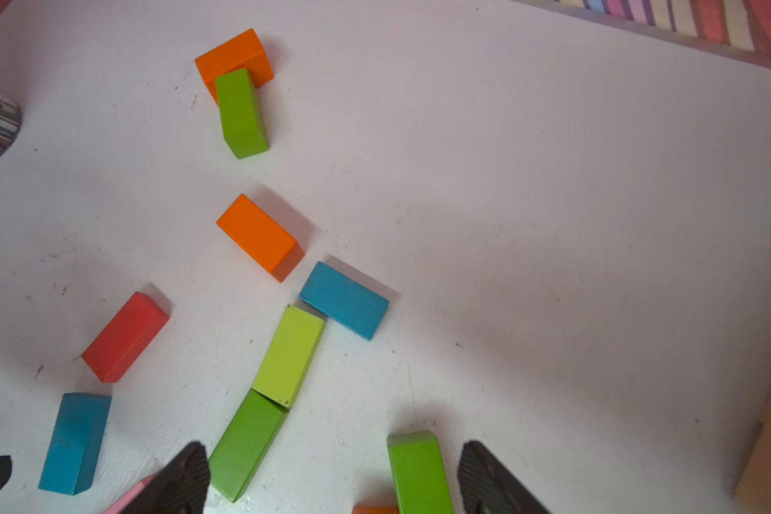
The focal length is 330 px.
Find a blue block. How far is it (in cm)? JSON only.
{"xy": [71, 455], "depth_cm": 23.0}
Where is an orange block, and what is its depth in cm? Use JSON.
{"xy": [240, 54], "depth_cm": 28.8}
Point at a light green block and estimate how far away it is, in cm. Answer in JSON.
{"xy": [292, 347], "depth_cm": 23.0}
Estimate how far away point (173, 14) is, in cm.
35.6
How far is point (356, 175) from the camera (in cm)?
27.6
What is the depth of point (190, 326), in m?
0.259
